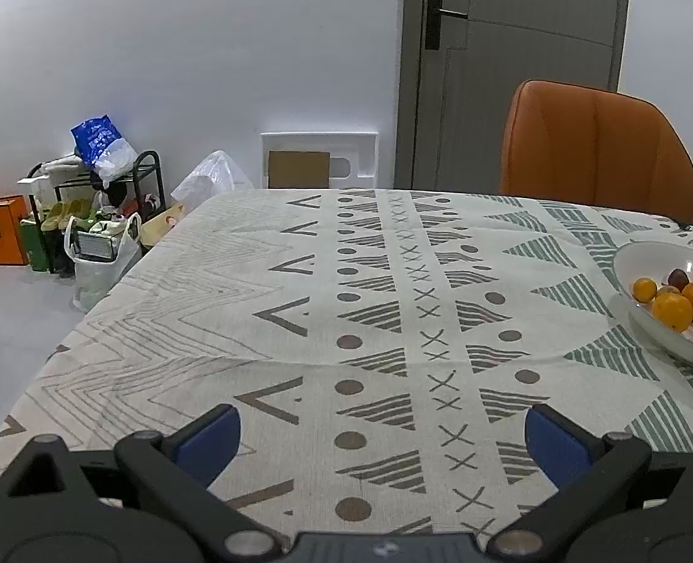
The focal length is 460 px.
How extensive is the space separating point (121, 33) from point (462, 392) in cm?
189.2

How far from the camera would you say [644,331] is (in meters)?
0.33

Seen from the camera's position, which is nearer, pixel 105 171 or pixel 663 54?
pixel 663 54

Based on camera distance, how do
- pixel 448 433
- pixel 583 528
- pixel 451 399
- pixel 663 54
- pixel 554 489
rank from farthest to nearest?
pixel 663 54, pixel 451 399, pixel 448 433, pixel 554 489, pixel 583 528

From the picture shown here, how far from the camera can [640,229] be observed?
0.52m

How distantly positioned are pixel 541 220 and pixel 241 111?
1.43 metres

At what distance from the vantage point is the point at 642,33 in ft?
4.04

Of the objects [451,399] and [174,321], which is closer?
[451,399]

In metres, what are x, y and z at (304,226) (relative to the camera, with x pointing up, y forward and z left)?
(0.060, 0.495, 0.045)

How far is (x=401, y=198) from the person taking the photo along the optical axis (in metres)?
0.57

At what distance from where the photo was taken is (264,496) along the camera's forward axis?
0.706 feet

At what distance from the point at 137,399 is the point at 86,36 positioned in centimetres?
189.5

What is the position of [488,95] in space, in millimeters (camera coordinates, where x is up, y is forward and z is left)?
(703, 1563, -519)

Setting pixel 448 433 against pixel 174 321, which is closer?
pixel 448 433

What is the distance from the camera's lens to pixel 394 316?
0.34 metres

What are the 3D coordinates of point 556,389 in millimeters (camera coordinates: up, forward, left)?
(-72, 279, -139)

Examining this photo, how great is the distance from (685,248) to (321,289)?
381mm

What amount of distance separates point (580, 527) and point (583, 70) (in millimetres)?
1859

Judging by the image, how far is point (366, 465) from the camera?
0.770ft

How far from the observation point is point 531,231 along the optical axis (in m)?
0.48

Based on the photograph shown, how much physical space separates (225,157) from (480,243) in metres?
1.38

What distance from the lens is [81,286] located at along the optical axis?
159.1cm

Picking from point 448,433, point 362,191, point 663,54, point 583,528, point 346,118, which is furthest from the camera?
point 346,118
